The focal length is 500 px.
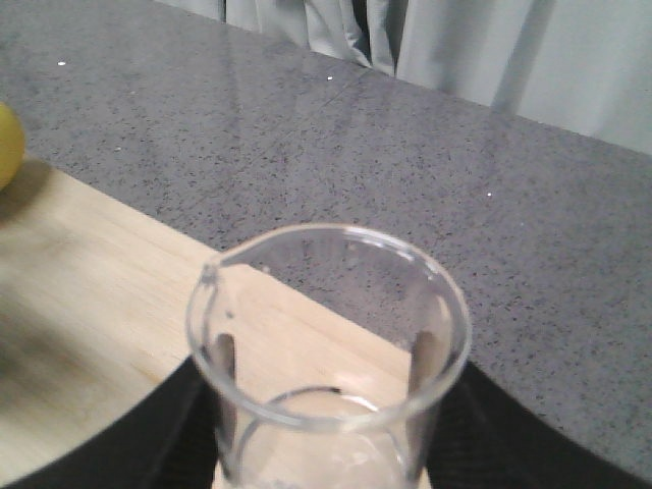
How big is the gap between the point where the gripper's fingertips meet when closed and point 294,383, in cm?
2.7

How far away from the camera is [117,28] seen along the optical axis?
0.578 meters

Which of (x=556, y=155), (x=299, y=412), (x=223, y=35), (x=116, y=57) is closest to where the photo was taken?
(x=299, y=412)

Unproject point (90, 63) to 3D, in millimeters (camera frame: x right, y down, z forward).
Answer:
(-242, -172, 508)

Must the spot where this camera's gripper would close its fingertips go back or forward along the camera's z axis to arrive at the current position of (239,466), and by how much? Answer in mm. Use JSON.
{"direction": "back", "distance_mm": 19}

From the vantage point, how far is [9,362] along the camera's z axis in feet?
0.770

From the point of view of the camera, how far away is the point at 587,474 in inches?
2.54

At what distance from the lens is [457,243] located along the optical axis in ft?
1.144

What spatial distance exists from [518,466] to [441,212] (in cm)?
31.7

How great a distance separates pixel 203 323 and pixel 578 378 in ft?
0.814

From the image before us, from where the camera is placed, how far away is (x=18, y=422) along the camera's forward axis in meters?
0.214

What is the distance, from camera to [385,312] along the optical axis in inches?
6.32

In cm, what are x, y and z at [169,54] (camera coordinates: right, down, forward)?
(-17.2, -19.2, 53.9)

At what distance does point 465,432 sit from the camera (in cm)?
8.4

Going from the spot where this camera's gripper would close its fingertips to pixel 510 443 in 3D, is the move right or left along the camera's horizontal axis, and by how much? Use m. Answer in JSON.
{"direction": "right", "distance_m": 0.025}

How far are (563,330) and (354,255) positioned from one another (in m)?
0.244

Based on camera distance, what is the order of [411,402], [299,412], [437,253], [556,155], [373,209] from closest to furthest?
[411,402] → [299,412] → [437,253] → [373,209] → [556,155]

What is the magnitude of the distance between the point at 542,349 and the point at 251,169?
0.244 m

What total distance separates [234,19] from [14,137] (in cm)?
36.9

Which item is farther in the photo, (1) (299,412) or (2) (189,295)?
(2) (189,295)

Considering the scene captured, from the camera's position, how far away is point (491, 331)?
0.961 ft

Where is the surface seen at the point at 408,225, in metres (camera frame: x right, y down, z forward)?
(0.057, -0.006, 0.359)

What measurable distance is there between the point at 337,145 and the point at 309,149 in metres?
0.027

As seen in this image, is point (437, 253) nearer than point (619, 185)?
Yes

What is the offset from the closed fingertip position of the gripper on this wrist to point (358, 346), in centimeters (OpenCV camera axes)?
(0.8, 0.4, 4.0)

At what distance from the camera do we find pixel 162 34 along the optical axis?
57.6cm

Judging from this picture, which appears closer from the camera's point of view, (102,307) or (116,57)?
(102,307)
